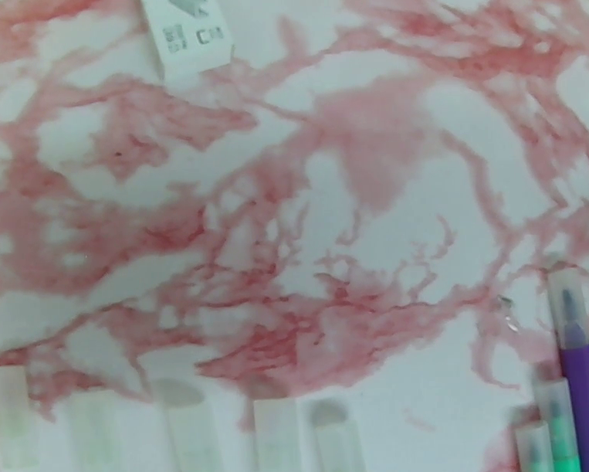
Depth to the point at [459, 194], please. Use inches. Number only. 8.7
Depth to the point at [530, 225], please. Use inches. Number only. 8.9
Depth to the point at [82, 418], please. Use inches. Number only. 6.6
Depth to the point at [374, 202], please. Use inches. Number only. 8.3
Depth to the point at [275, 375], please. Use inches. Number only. 7.4
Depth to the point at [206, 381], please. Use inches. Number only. 7.1
